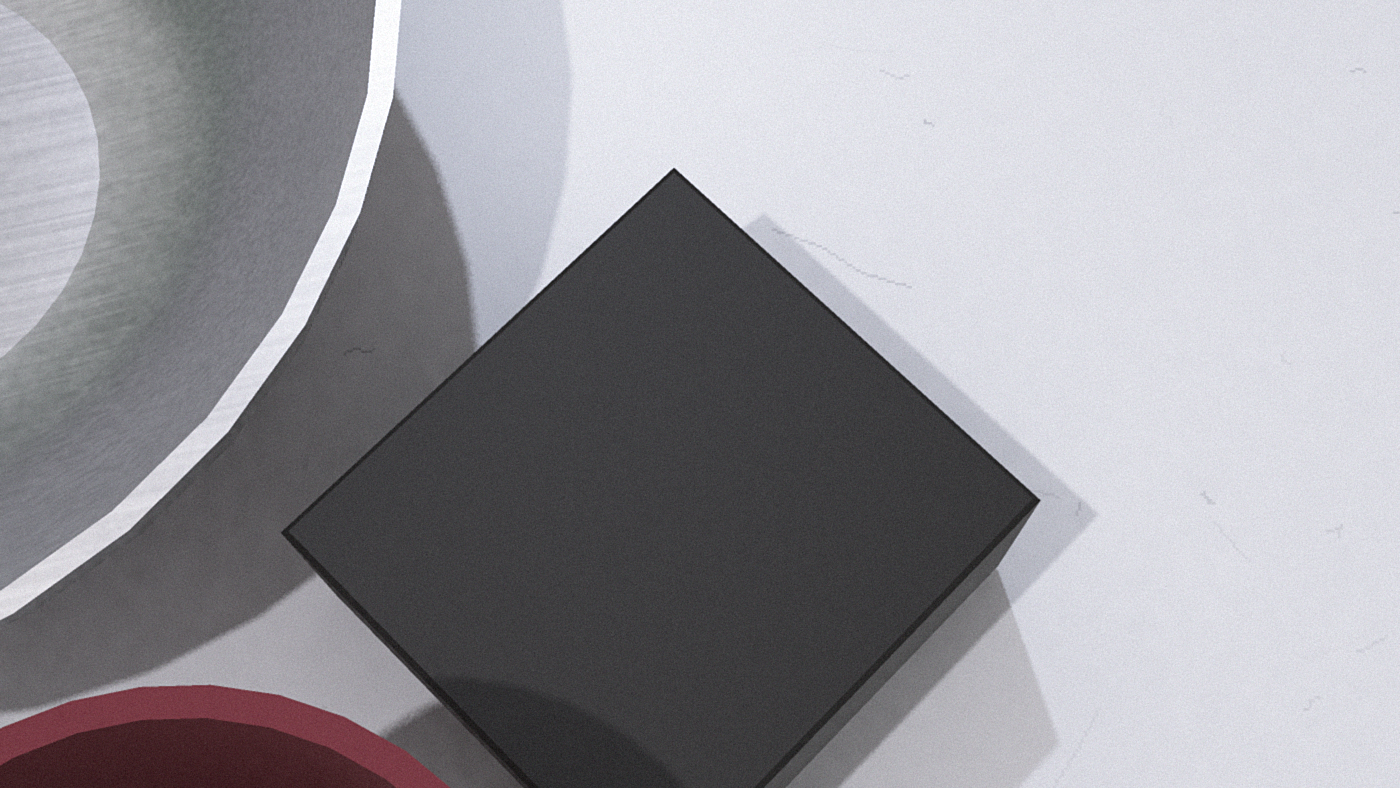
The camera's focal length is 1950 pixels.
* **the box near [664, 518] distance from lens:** 233 mm
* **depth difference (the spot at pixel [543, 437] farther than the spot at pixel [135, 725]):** 60 mm
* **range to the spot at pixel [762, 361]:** 239 mm
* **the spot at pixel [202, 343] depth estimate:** 263 mm
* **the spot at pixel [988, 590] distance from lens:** 269 mm
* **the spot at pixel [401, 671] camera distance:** 266 mm
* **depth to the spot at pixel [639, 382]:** 239 mm
